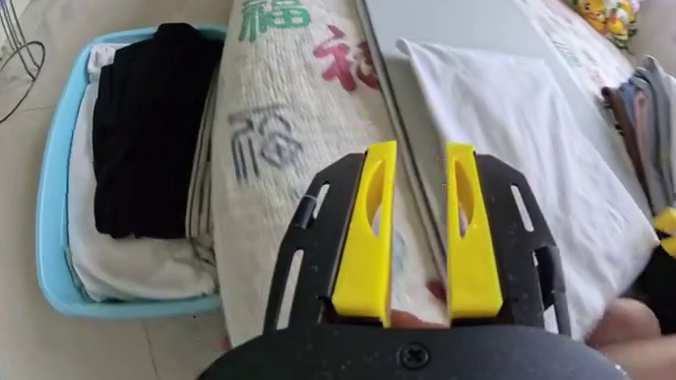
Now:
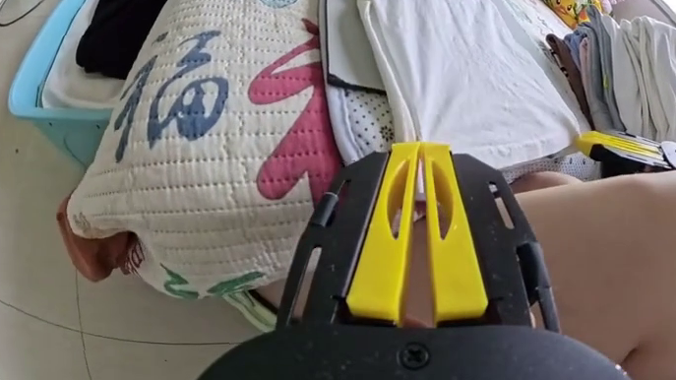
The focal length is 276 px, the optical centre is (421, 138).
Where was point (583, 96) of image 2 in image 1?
[638, 160]
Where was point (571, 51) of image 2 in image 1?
[626, 106]
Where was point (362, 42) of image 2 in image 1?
hidden
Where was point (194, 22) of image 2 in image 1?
hidden
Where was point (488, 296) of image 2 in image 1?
on the gripper
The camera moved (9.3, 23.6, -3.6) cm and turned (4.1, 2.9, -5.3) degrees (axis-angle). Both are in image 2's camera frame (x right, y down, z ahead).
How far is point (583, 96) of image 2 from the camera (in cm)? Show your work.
Match in image 1: (638, 160)
Lens distortion: too large to triangulate
Depth ≈ 58.7 cm
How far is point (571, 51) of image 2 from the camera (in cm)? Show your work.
Match in image 1: (626, 106)
Lens distortion: too large to triangulate
Depth ≈ 66.2 cm
